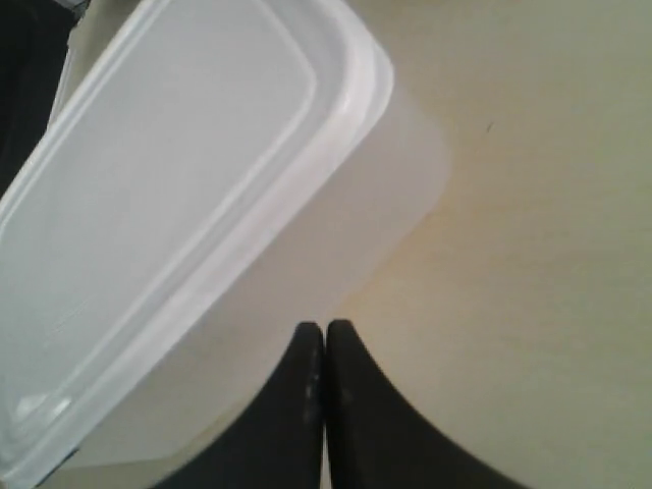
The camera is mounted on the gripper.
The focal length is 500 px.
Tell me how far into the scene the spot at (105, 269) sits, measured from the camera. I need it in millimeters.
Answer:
roughly 162 mm
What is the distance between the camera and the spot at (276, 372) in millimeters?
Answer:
roughly 91 mm
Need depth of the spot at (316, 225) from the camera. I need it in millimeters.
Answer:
roughly 201 mm
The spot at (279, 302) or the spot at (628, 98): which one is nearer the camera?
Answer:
the spot at (628, 98)
